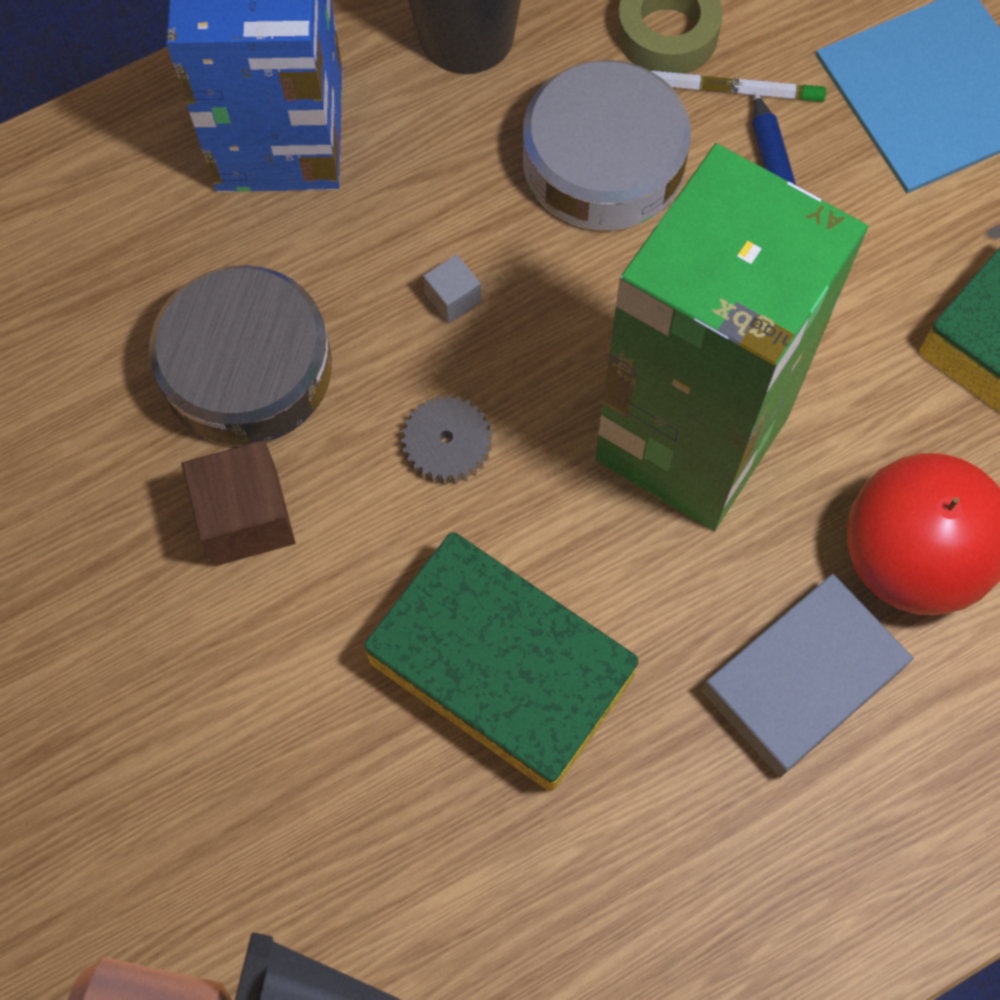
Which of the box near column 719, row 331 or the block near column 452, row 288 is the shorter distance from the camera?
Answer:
the box
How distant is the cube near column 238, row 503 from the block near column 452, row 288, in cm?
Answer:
about 15.5 centimeters
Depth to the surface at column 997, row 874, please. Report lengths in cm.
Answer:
about 67.7 centimeters
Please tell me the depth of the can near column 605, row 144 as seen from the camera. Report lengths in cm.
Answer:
about 77.0 centimeters
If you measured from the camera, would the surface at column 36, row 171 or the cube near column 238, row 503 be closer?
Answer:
the cube near column 238, row 503
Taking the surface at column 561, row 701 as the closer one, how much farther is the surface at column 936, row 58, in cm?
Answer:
about 14.6 centimeters
